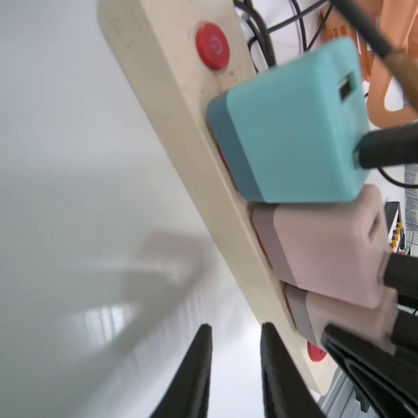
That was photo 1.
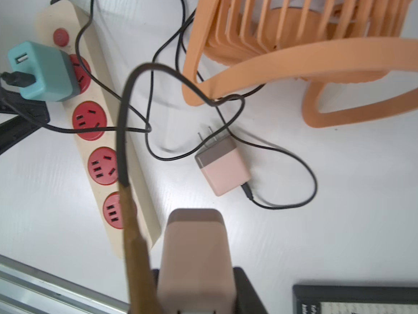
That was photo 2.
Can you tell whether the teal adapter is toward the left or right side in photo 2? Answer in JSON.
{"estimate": "left"}
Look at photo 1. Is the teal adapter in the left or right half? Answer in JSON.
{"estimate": "right"}
